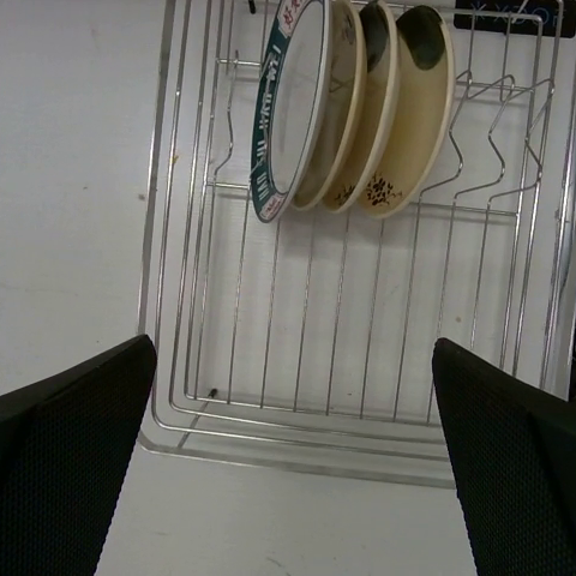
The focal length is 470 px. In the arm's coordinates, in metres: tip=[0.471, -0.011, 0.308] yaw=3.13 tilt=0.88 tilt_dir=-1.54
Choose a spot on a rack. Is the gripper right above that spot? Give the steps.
Rack: at (295, 327)
Spot straight below the gripper: (321, 311)
Offset right in the image ≈ -0.024 m
Offset up in the image ≈ -0.015 m
Image right, in the arm's axes = (cos(yaw), sin(yaw)) = (cos(3.13), sin(3.13)) = (-1.000, 0.012)
Image up, in the arm's axes = (-sin(yaw), cos(yaw)) = (-0.012, -1.000)
Move = offset right × image right + offset up × image up = -0.024 × (-1.000, 0.012) + (-0.015) × (-0.012, -1.000) = (0.024, 0.015) m
Target = tip + move = (0.471, -0.011) + (0.024, 0.015) = (0.495, 0.004) m
Distance to move = √(0.024² + 0.015²) = 0.028 m
Lined up (within 0.02 m)? 0.028 ≥ 0.02, so no
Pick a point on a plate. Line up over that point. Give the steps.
Plate: at (298, 54)
Spot straight below the gripper: (321, 311)
Offset right in the image ≈ -0.017 m
Offset up in the image ≈ 0.199 m
Image right, in the arm's axes = (cos(yaw), sin(yaw)) = (cos(3.13), sin(3.13)) = (-1.000, 0.012)
Image up, in the arm's axes = (-sin(yaw), cos(yaw)) = (-0.012, -1.000)
Move = offset right × image right + offset up × image up = -0.017 × (-1.000, 0.012) + 0.199 × (-0.012, -1.000) = (0.015, -0.199) m
Target = tip + move = (0.471, -0.011) + (0.015, -0.199) = (0.486, -0.210) m
Distance to move = √(0.015² + (-0.199)²) = 0.200 m
Lined up already (within 0.02 m)? 0.200 ≥ 0.02, so no
